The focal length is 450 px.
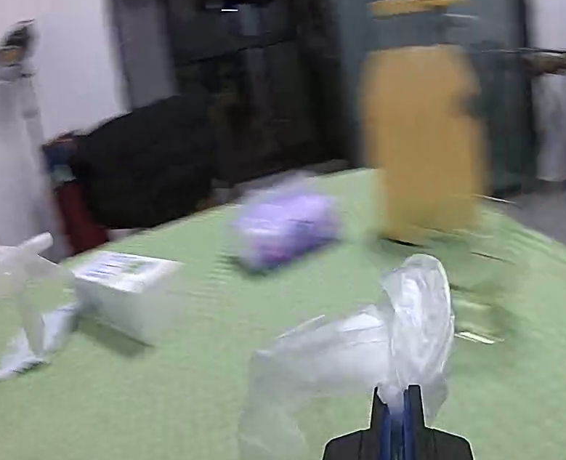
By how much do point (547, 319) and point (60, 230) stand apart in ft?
6.796

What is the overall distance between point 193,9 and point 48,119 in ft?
6.697

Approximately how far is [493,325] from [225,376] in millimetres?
243

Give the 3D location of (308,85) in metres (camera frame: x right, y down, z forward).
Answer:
(0.170, -1.224, 3.682)

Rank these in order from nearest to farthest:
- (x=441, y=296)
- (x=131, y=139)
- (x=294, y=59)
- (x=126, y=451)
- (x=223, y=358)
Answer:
1. (x=441, y=296)
2. (x=126, y=451)
3. (x=223, y=358)
4. (x=131, y=139)
5. (x=294, y=59)

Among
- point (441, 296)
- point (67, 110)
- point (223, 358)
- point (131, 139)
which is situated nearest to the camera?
point (441, 296)

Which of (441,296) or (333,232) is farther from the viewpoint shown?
(333,232)

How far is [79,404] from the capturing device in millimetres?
403

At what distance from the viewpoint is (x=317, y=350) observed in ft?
0.491

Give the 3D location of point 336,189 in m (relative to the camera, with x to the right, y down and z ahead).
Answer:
(0.101, -0.078, 0.852)

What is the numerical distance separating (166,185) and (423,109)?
3.062ft

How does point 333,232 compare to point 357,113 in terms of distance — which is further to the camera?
point 357,113

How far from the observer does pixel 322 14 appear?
6.972 feet

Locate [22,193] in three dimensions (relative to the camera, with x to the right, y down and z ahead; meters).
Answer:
(-1.239, -0.202, 1.850)

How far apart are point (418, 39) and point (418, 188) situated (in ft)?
0.595

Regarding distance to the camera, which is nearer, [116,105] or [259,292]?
[259,292]

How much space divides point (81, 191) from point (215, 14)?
8.621 feet

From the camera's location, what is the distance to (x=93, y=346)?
0.508 meters

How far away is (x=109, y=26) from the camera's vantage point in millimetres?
1883

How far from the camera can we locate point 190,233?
2.680 feet

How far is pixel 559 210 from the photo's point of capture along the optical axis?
7.398 ft

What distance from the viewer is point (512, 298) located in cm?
38.0

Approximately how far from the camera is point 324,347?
0.486 feet
